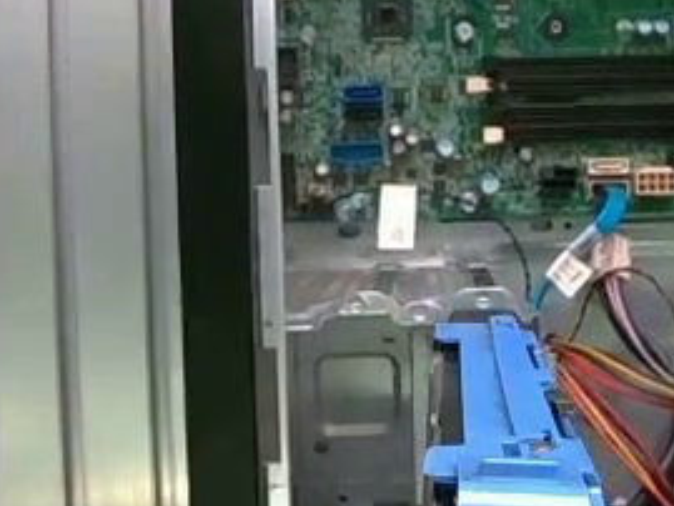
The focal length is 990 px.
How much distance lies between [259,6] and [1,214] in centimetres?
23.0

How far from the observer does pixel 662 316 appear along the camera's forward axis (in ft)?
1.40

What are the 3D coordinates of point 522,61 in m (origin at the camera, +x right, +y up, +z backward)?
(0.077, 0.080, -0.403)

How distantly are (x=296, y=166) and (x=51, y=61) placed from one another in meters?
0.12

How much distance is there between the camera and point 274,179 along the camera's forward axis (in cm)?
27.4

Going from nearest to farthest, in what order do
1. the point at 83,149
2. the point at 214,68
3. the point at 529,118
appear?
the point at 214,68 < the point at 529,118 < the point at 83,149

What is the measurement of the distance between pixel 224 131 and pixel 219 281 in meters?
0.04

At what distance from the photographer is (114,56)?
1.456 ft

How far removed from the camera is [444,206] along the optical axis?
41.9cm

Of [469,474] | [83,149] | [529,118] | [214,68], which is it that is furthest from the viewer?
[83,149]

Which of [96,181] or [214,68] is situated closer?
[214,68]

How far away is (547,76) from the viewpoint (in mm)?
404

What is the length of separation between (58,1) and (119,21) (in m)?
0.03

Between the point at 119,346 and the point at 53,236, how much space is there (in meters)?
0.06

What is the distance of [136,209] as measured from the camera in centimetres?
45.0

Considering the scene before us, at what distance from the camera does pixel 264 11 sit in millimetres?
269

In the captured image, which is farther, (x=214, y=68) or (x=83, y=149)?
(x=83, y=149)

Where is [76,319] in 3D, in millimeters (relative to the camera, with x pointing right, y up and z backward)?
(-113, -28, -457)

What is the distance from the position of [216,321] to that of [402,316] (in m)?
0.05

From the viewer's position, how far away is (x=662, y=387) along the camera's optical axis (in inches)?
14.19

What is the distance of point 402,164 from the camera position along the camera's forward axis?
0.42 m

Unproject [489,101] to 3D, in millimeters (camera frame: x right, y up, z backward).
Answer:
(64, 63, -406)
